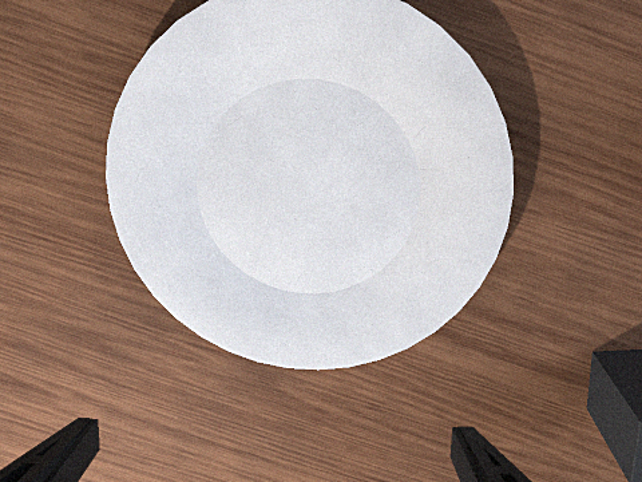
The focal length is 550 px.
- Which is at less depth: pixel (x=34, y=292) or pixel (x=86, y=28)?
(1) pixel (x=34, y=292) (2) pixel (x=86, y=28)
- 2
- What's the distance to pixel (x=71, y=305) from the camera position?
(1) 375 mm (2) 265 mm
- 1
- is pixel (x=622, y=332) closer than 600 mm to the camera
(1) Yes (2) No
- 1
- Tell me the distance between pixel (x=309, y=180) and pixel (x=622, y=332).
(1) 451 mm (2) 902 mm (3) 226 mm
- 3
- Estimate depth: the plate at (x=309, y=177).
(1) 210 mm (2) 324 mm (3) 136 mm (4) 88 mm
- 2
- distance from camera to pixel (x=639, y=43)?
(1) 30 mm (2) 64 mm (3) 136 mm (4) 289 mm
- 4
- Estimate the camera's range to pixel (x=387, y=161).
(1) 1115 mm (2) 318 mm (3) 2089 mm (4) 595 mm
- 2
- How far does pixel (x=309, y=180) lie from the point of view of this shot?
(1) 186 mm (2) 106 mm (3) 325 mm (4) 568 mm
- 3
